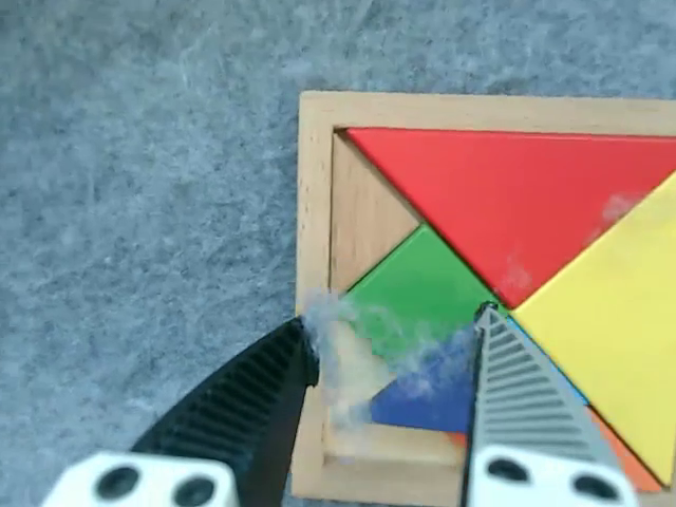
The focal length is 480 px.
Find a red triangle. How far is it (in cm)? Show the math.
Location: (520, 201)
Edge pixels: (507, 305), (512, 133)
Apparent size = sqrt((512 - 507)^2 + (305 - 133)^2) = 172 px
Actual size: about 4.7 cm
Distance from the camera = focal length * actual size / apparent size = 480 * 4.7 / 172 = 13.1 cm
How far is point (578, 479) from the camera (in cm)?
7.2
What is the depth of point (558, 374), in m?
0.097
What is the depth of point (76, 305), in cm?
14.9
